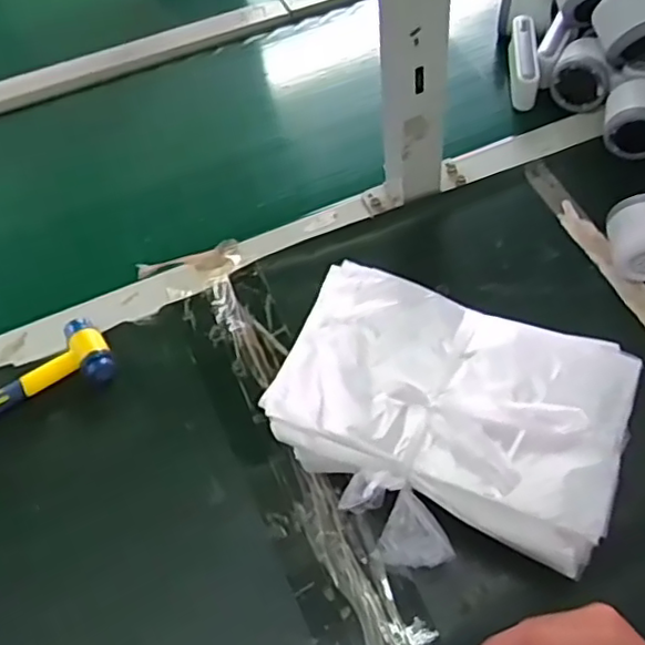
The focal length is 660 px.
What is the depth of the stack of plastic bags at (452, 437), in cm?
47.2
